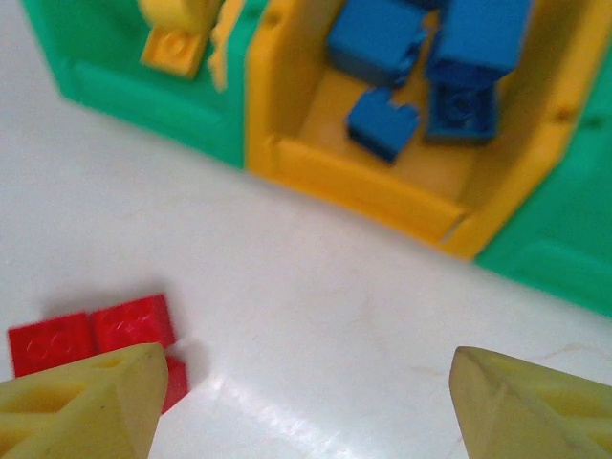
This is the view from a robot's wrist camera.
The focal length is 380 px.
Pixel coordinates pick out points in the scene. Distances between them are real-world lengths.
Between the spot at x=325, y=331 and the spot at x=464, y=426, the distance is 130 millimetres.
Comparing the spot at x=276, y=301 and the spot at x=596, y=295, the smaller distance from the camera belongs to the spot at x=596, y=295.
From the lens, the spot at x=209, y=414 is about 222 millimetres away.
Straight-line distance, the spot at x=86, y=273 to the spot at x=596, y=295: 278 millimetres.
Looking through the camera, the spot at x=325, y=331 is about 215 millimetres away.
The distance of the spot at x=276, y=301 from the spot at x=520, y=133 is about 149 millimetres.
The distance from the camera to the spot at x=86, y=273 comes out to 239 millimetres.
